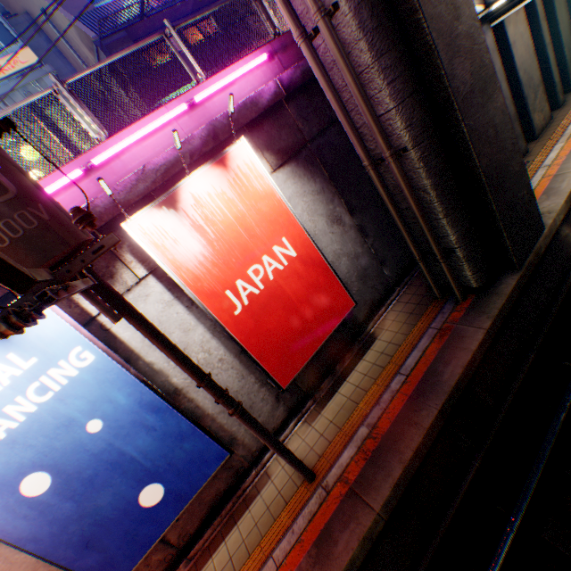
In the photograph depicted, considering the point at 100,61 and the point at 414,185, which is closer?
the point at 414,185

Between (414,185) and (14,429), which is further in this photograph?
(414,185)

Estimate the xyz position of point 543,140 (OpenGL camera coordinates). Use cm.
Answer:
(910, 511, -1005)

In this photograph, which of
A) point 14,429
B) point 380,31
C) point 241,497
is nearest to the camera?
point 14,429

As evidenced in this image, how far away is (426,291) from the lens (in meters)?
7.76

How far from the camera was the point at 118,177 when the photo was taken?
208 inches

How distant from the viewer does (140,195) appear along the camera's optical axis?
16.4 feet

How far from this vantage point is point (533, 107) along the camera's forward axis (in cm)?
1016

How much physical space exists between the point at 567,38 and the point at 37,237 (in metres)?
18.3

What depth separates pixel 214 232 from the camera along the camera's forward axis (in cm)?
519

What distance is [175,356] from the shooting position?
422 cm

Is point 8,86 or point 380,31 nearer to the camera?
point 380,31

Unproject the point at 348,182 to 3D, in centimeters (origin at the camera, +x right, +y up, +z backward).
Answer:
(164, 269, -745)

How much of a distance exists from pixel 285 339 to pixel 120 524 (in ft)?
13.5

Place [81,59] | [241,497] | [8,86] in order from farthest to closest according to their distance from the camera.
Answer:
[81,59]
[8,86]
[241,497]

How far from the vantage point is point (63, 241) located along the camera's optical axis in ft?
8.61

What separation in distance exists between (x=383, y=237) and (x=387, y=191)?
2.22 metres

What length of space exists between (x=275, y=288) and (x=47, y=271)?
4132mm

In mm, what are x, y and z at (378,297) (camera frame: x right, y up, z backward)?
(2676, -346, -8195)

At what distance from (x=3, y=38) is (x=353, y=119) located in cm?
1837

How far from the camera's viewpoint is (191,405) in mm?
5824

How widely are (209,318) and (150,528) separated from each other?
12.2 ft

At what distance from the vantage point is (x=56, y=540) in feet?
14.1
